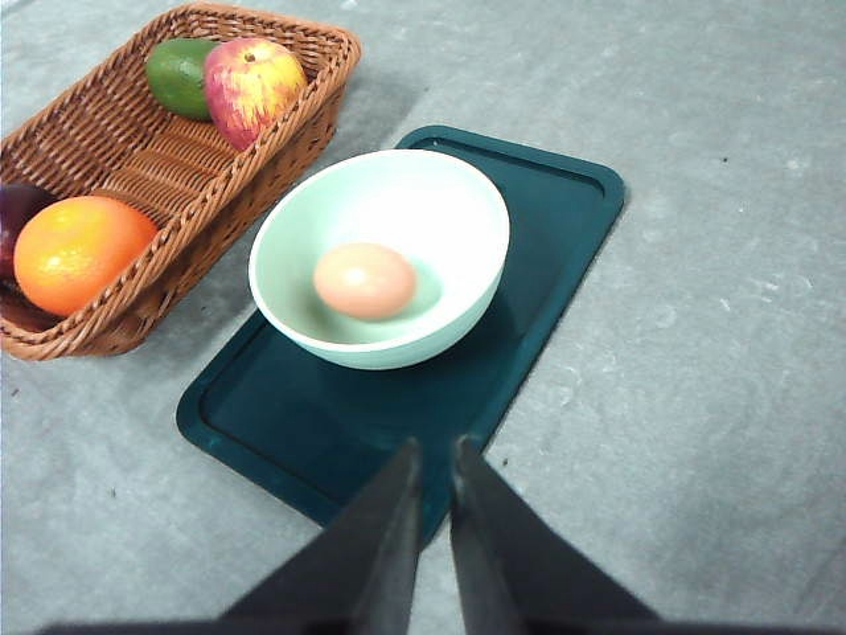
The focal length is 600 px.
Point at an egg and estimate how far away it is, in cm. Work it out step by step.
Pixel: (365, 281)
Endpoints: (313, 281), (417, 281)
Size in pixels = 417 - 313 = 104 px
Actual size: about 5.5 cm
Depth = focal length * actual size / size in pixels = 600 * 5.5 / 104 = 31.7 cm
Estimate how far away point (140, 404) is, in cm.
34.5
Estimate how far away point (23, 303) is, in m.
0.374
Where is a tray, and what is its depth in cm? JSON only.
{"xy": [529, 265], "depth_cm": 35.1}
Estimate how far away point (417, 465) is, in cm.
11.2
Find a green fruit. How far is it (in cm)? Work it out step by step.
Pixel: (179, 74)
Endpoints: (176, 112), (184, 39)
Size in pixels = sqrt((184 - 176)^2 + (112 - 39)^2) = 73 px
Actual size: about 5.2 cm
Depth = focal length * actual size / size in pixels = 600 * 5.2 / 73 = 42.7 cm
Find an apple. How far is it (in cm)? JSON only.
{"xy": [253, 85], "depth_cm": 38.2}
